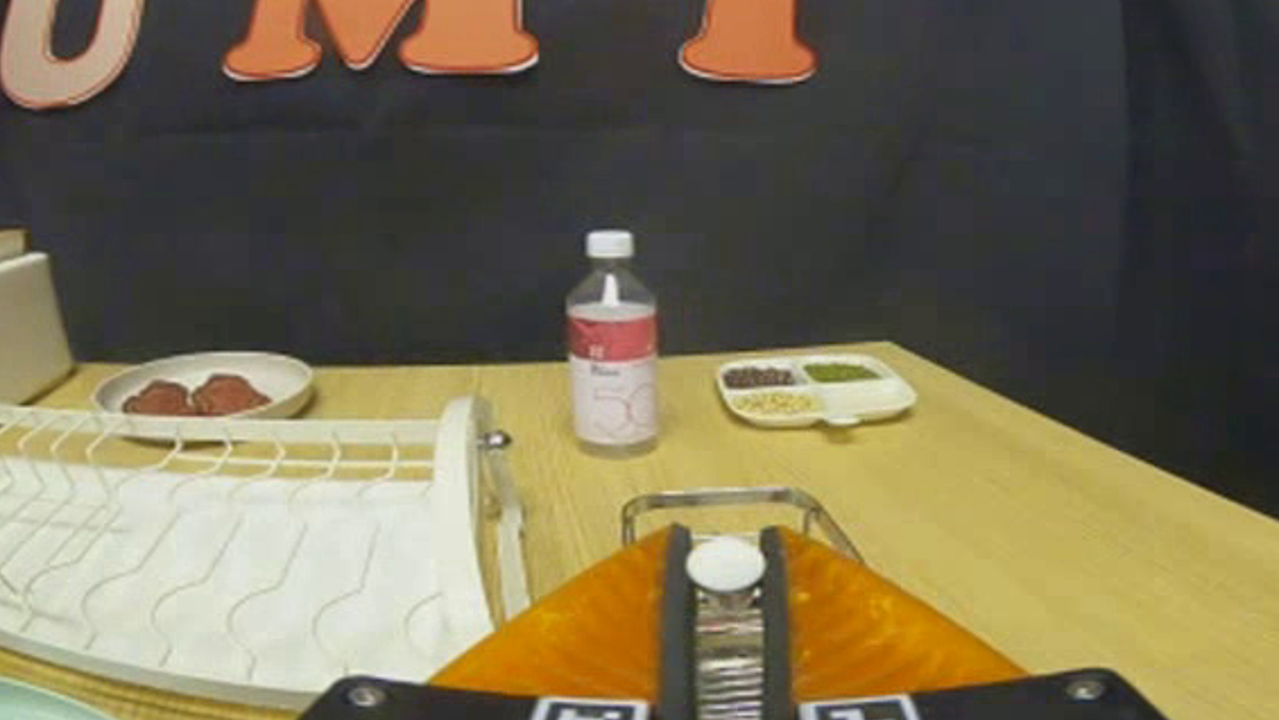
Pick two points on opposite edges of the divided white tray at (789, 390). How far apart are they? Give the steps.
Actual span ≈ 16.0 cm
Edges: (716, 390), (915, 390)
Span in pixels = 915 - 716 = 199 px
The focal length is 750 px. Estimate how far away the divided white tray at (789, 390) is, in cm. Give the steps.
Distance = focal length * actual span / span in pixels = 750 * 16.0 / 199 = 60.3 cm
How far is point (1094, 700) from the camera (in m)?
0.07
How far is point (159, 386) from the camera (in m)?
0.55
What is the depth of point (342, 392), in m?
0.63
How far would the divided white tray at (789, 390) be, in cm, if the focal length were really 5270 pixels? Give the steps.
Distance = focal length * actual span / span in pixels = 5270 * 16.0 / 199 = 423.7 cm
